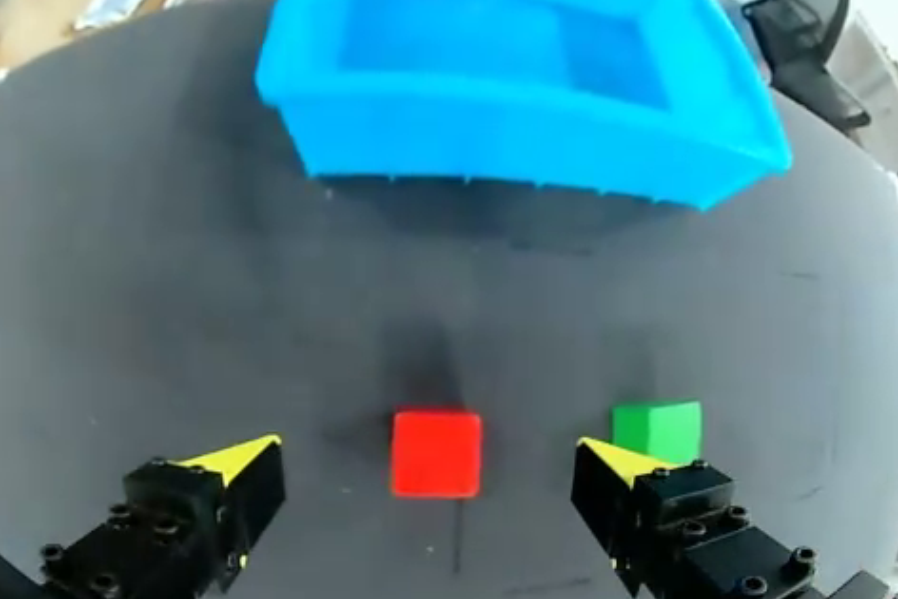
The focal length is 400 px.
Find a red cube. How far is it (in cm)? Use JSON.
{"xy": [434, 455], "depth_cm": 12.9}
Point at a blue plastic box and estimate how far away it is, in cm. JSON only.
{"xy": [507, 147], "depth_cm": 15.1}
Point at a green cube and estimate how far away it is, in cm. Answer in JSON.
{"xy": [655, 430], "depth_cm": 13.7}
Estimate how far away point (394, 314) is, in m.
0.17
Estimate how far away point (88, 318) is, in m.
0.15
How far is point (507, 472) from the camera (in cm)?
15.7
